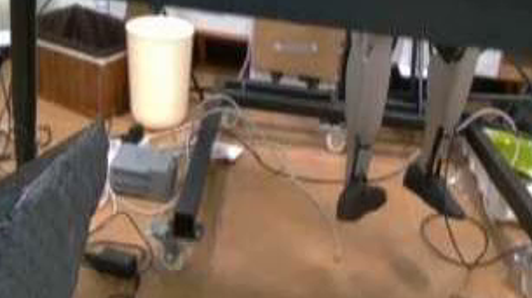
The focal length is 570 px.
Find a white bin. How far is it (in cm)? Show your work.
Position in the image: (161, 42)
Edge pixels: (128, 73), (189, 73)
Size in the image = 189 − 128 = 61 px
Actual size ≈ 21.7 cm
Depth = focal length × actual size ÷ size in the image = 570 × 21.7 ÷ 61 = 202.8 cm
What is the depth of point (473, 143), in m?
2.025
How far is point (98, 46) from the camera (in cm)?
227.3
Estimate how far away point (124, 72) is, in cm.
213.8
